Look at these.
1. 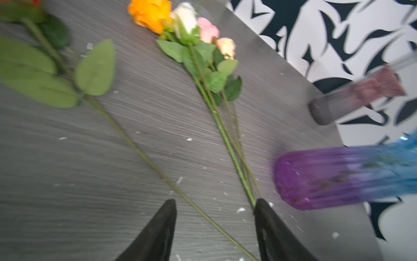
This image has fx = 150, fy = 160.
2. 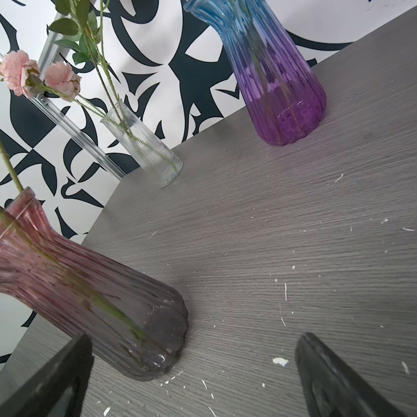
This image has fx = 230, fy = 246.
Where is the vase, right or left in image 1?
Right
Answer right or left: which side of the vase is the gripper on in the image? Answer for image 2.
Right
